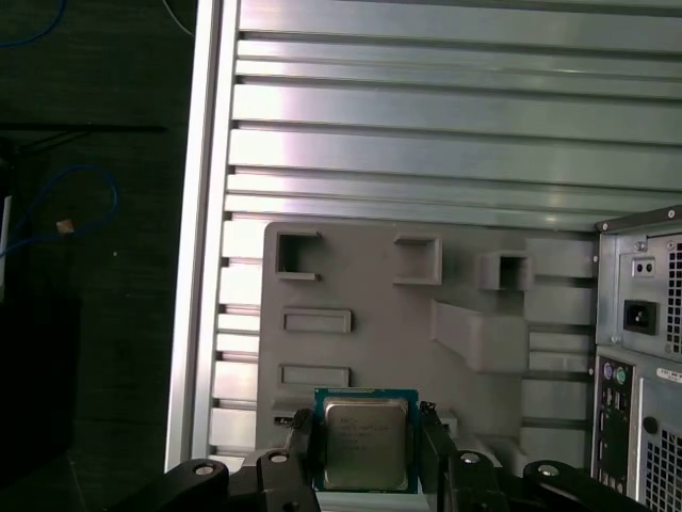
Quick one: depth of the cpu at (x=366, y=446)?
14.8 cm
Quick one: depth of the grey plastic fixture at (x=426, y=321)?
34.9 cm
Quick one: depth of the surface at (x=431, y=164)?
36.1 cm
Quick one: depth of the surface at (x=645, y=353)?
30.6 cm
